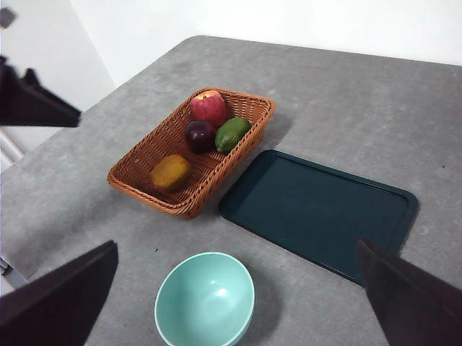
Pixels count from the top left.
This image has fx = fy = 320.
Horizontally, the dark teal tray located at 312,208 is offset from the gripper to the right.
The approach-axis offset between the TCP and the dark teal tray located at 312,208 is 34 cm.
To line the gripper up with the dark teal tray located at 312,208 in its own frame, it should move 11 cm to the right and 16 cm down.
